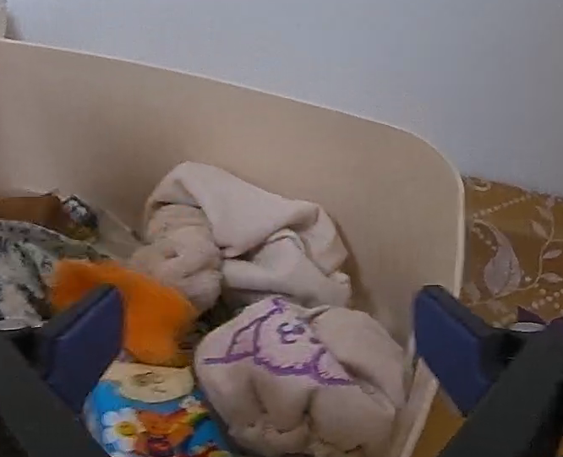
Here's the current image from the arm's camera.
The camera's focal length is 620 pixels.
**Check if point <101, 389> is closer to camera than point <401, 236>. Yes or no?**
Yes.

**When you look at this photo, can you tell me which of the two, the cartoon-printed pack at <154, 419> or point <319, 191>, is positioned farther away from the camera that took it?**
Point <319, 191>.

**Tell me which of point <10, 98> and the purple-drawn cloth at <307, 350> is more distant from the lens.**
Point <10, 98>.

